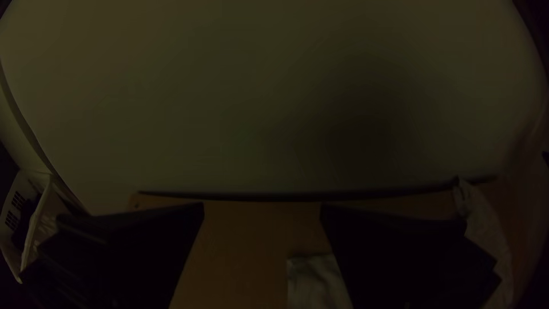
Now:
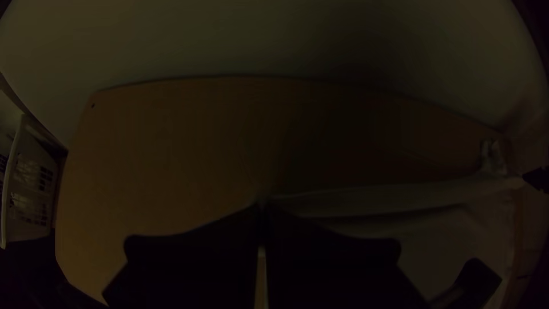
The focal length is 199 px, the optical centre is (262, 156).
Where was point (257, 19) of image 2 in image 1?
[270, 159]
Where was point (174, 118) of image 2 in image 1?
[211, 233]
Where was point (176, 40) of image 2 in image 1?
[208, 169]
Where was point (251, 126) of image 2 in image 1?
[268, 242]
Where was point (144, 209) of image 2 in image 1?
[192, 295]
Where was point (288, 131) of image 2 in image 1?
[294, 245]
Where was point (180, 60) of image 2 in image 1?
[210, 182]
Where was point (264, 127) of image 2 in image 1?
[277, 242]
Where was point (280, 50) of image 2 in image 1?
[288, 178]
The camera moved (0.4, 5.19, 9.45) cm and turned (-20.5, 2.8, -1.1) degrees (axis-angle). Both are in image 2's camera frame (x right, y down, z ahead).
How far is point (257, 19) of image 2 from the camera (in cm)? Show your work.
In image 1: (270, 159)
Lens distortion: too large to triangulate
Depth: about 17.8 cm
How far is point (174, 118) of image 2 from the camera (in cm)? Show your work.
In image 1: (211, 233)
Lens distortion: too large to triangulate
Depth: about 19.8 cm
